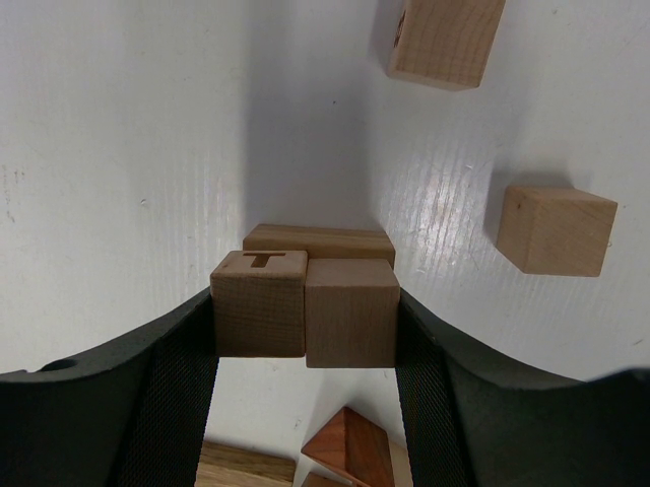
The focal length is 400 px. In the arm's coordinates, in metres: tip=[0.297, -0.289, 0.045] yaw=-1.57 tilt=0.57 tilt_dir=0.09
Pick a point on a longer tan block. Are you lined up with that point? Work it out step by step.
Longer tan block: at (321, 242)
Going straight down, the gripper lands at: (307, 293)
Offset right in the image ~ 0.004 m
Offset up in the image ~ 0.015 m
Image right, in the arm's axes = (cos(yaw), sin(yaw)) = (cos(-1.57), sin(-1.57)) = (0.001, -1.000)
Image up, in the arm's axes = (-sin(yaw), cos(yaw)) = (1.000, 0.001)
Move = offset right * image right + offset up * image up = 0.004 * (0.001, -1.000) + 0.015 * (1.000, 0.001) = (0.015, -0.004) m
New position = tip + move = (0.297, -0.289) + (0.015, -0.004) = (0.312, -0.293) m
Distance to move = sqrt(0.015**2 + (-0.004)**2) = 0.016 m
Lined up (within 0.02 m)? 0.016 < 0.02, so yes
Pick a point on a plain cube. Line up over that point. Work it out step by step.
Plain cube: at (350, 293)
Going straight down, the gripper lands at: (307, 293)
Offset right in the image ~ 0.016 m
Offset up in the image ~ 0.010 m
Image right, in the arm's axes = (cos(yaw), sin(yaw)) = (cos(-1.57), sin(-1.57)) = (0.001, -1.000)
Image up, in the arm's axes = (-sin(yaw), cos(yaw)) = (1.000, 0.001)
Move = offset right * image right + offset up * image up = 0.016 * (0.001, -1.000) + 0.010 * (1.000, 0.001) = (0.010, -0.016) m
New position = tip + move = (0.297, -0.289) + (0.010, -0.016) = (0.307, -0.305) m
Distance to move = sqrt(0.010**2 + (-0.016)**2) = 0.019 m
Lined up before moving (within 0.02 m)? 0.019 < 0.02, so yes
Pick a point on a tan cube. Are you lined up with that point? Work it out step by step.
Tan cube: at (556, 228)
Going straight down, the gripper lands at: (307, 293)
Offset right in the image ~ 0.091 m
Offset up in the image ~ 0.025 m
Image right, in the arm's axes = (cos(yaw), sin(yaw)) = (cos(-1.57), sin(-1.57)) = (0.001, -1.000)
Image up, in the arm's axes = (-sin(yaw), cos(yaw)) = (1.000, 0.001)
Move = offset right * image right + offset up * image up = 0.091 * (0.001, -1.000) + 0.025 * (1.000, 0.001) = (0.025, -0.091) m
New position = tip + move = (0.297, -0.289) + (0.025, -0.091) = (0.322, -0.380) m
Distance to move = sqrt(0.025**2 + (-0.091)**2) = 0.094 m
Lined up (within 0.02 m)? 0.094 >= 0.02, so no
